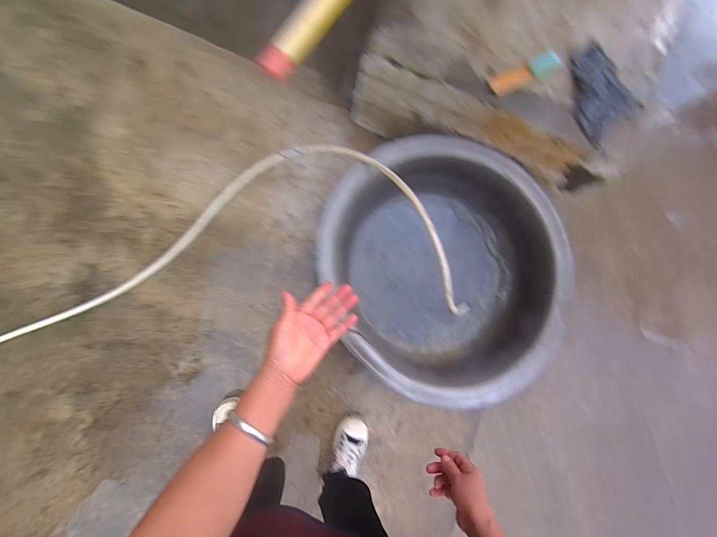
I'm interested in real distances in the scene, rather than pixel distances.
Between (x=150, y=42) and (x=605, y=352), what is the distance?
2006 mm

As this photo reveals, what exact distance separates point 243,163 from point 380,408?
0.95 meters

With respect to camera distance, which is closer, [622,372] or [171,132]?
[171,132]

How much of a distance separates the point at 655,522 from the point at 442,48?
181.4 cm

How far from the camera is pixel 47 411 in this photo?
92.9 centimetres

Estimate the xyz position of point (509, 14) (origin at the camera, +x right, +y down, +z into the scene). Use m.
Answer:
(0.416, -0.697, 0.888)

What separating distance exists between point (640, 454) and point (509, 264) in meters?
0.89

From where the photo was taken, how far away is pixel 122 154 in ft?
3.33

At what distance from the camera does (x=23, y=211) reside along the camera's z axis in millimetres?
933

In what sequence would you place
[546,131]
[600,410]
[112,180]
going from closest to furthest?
[546,131]
[112,180]
[600,410]

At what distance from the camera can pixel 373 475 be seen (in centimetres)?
106.0

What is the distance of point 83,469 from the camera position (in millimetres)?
949

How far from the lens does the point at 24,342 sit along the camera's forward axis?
3.057 ft

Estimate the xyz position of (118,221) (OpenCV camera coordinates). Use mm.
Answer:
(-743, -147, 1003)

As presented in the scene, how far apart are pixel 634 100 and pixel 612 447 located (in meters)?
1.19

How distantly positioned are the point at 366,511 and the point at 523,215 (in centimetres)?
95.6

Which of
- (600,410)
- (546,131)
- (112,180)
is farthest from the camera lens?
(600,410)

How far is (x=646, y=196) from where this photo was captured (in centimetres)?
122.7

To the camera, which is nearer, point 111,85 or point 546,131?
point 546,131

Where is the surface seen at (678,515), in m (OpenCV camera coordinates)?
(1.225, 0.949, 1.238)

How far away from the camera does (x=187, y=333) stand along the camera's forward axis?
1.02m

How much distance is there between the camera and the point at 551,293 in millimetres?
1026
